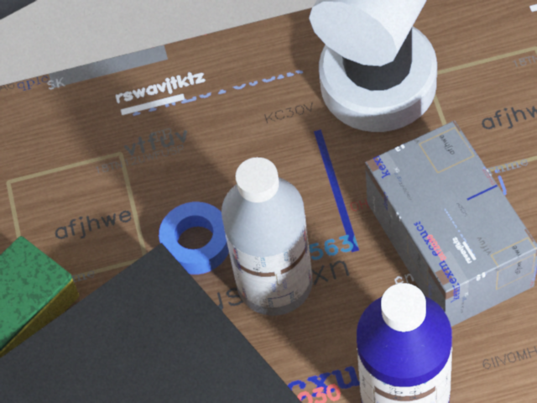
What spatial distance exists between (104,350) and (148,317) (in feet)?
0.14

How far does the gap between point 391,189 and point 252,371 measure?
0.597 feet

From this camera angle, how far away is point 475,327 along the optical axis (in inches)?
50.34

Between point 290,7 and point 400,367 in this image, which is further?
point 290,7

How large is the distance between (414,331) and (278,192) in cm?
14.8

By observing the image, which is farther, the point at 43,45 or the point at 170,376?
the point at 43,45

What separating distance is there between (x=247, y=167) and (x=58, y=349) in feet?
0.70

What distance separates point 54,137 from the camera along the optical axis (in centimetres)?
140.0

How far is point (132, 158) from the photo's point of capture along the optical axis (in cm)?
138.3

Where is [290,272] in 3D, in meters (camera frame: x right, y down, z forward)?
(0.017, 0.055, 1.244)

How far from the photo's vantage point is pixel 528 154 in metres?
1.35

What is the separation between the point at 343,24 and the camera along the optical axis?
1.27m

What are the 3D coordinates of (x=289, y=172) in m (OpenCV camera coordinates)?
(0.018, -0.024, 1.363)

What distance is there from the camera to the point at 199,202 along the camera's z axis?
133.4 centimetres

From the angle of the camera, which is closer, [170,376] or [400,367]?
[400,367]

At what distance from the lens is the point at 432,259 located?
1236 millimetres

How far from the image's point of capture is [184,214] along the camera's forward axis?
4.361ft

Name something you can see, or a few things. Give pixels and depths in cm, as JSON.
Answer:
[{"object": "bottle", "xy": [267, 239], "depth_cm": 119.3}]
